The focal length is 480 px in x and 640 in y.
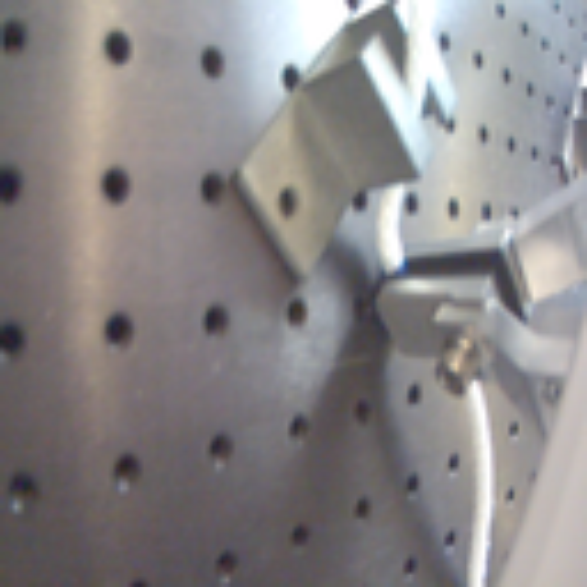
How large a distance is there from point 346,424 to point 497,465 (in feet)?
0.326

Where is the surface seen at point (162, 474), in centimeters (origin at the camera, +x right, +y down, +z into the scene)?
(-3.2, 3.2, 10.9)

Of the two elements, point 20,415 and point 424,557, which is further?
point 424,557

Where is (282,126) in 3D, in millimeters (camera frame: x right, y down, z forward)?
(-4, -34, 124)

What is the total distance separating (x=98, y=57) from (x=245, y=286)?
0.183ft

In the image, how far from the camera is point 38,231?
0.300 feet

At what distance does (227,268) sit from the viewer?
0.392 feet

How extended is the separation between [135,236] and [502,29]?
0.186 metres

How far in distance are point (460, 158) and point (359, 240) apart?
0.205 feet

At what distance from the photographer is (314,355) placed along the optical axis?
136 millimetres

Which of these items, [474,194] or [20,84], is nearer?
[20,84]

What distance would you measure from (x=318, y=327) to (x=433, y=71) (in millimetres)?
63

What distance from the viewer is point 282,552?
0.428ft

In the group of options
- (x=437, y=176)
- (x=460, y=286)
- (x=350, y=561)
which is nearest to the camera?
(x=460, y=286)

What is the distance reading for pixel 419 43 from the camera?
11.7cm

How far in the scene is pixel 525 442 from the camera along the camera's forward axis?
0.717 feet

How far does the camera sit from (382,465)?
15.4 cm

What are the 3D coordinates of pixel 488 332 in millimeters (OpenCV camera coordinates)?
(40, 6, 97)

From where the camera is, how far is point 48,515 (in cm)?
9.2

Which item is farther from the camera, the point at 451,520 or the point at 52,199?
the point at 451,520

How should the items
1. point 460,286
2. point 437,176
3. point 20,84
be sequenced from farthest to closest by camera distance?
point 437,176 → point 460,286 → point 20,84

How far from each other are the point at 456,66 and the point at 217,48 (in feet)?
0.350

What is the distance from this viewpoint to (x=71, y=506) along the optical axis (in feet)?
0.314
